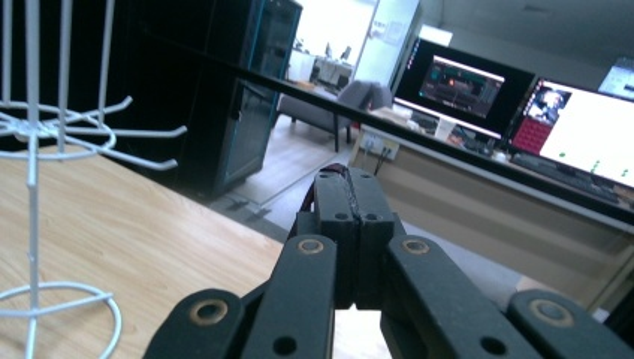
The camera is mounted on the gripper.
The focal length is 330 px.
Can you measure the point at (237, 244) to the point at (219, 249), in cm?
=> Approx. 3.1 cm
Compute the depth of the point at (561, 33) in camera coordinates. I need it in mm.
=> Approx. 3685 mm
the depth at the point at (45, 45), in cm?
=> Approx. 98.8 cm
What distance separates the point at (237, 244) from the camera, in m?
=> Approx. 0.505 m
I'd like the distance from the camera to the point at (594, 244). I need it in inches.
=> Approx. 51.6 in
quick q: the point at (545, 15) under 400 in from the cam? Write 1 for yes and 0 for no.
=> 1
